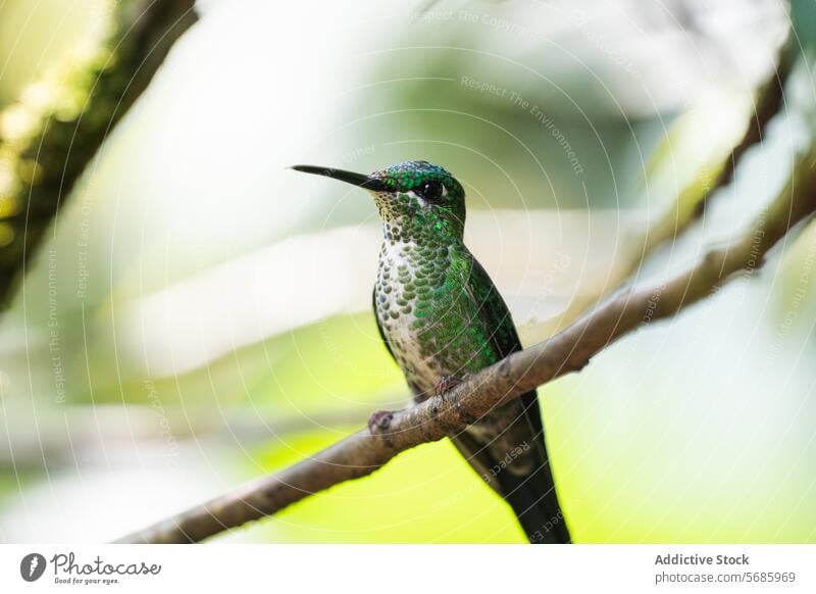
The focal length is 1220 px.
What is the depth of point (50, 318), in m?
0.28
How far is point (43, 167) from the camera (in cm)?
26.1
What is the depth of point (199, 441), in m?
0.28
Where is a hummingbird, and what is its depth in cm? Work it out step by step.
Pixel: (454, 332)
Edge pixels: (384, 169), (546, 540)
Span in pixels = sqrt((546 - 384)^2 + (540 - 169)^2) = 405 px
Physical span ≈ 8.8 cm
Depth = focal length * physical span / span in pixels = 1220 * 8.8 / 405 = 26.5 cm
